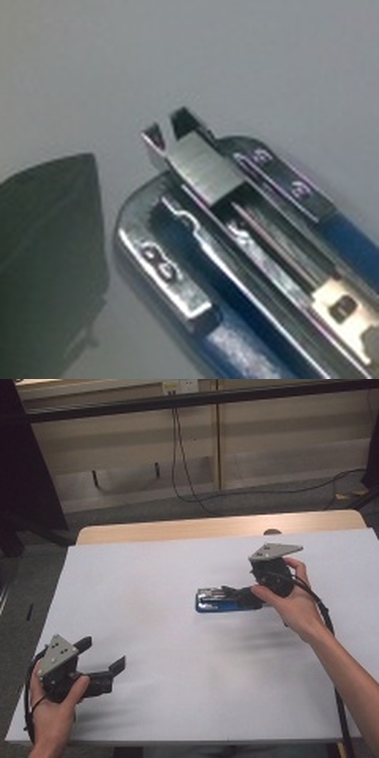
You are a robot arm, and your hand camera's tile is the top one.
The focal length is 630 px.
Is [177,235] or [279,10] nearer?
[177,235]

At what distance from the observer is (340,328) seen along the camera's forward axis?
0.458 feet

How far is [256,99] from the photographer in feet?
0.757

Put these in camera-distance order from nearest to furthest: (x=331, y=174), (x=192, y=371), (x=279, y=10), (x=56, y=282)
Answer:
(x=56, y=282) < (x=192, y=371) < (x=331, y=174) < (x=279, y=10)

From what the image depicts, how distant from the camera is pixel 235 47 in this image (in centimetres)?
25.0

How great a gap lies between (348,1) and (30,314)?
217 mm

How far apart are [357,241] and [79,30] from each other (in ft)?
0.523

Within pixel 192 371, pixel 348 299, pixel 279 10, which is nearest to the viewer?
pixel 348 299

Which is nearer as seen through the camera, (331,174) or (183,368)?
(183,368)

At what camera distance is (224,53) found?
0.818 feet

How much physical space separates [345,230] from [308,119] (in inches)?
2.29

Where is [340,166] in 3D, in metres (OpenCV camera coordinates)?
(0.050, -0.007, 0.205)

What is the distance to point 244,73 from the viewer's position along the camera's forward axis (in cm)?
24.0

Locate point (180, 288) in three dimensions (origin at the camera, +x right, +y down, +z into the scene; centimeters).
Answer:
(-0.1, 2.6, 17.3)

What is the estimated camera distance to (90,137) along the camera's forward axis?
0.235 metres

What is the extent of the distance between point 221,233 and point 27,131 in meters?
0.106

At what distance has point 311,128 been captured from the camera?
0.217m

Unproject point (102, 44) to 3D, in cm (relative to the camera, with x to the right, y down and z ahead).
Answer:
(-3.4, -5.9, 26.6)

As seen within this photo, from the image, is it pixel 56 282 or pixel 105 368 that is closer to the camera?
pixel 56 282

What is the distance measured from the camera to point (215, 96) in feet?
0.772

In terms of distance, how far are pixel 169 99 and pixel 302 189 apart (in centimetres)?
7.8

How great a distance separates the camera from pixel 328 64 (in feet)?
0.769
